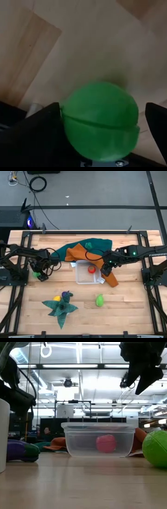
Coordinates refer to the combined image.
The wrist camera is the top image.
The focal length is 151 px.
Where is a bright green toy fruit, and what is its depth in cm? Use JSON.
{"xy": [99, 121], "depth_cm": 7.9}
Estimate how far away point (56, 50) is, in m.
0.097
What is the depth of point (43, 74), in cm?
11.5
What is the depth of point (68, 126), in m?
0.089
